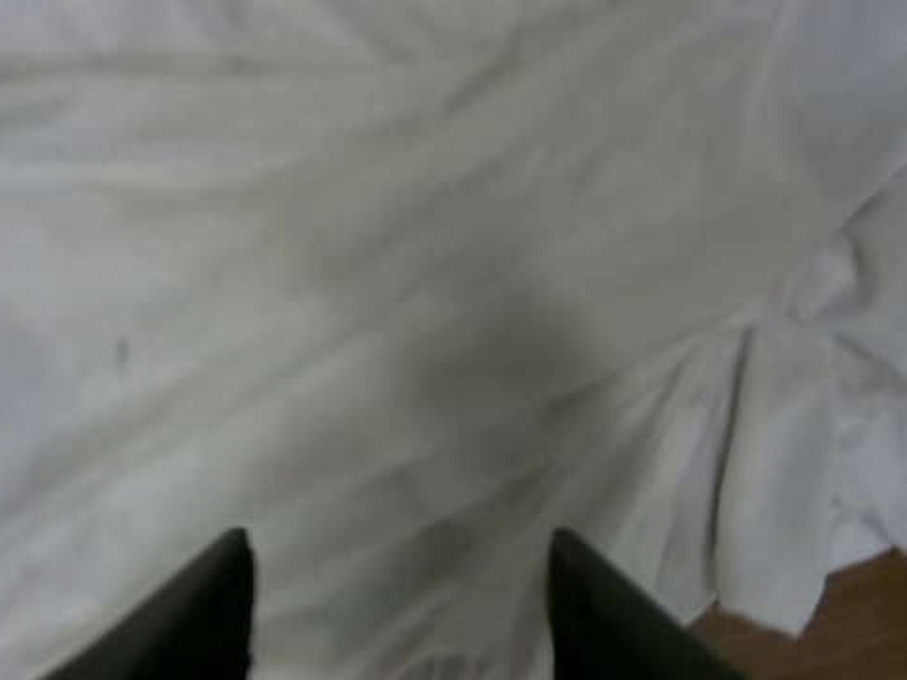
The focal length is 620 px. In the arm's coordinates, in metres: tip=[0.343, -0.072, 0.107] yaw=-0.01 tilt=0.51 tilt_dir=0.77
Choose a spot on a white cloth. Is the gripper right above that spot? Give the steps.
White cloth: at (397, 282)
Going straight down, the gripper lands at: (269, 405)
Gap right in the image ≈ 0.047 m
Gap up in the image ≈ 0.042 m
Image right, in the arm's axes = (cos(yaw), sin(yaw)) = (cos(-0.01), sin(-0.01)) = (1.000, -0.010)
Image up, in the arm's axes = (-sin(yaw), cos(yaw)) = (0.010, 1.000)
Move = gap right × image right + gap up × image up = 0.047 × (1.000, -0.010) + 0.042 × (0.010, 1.000) = (0.047, 0.042) m
New position = tip + move = (0.343, -0.072) + (0.047, 0.042) = (0.390, -0.030) m
Length of the move = √(0.047² + 0.042²) = 0.063 m
Lined up (within 0.02 m)? 0.063 ≥ 0.02, so no
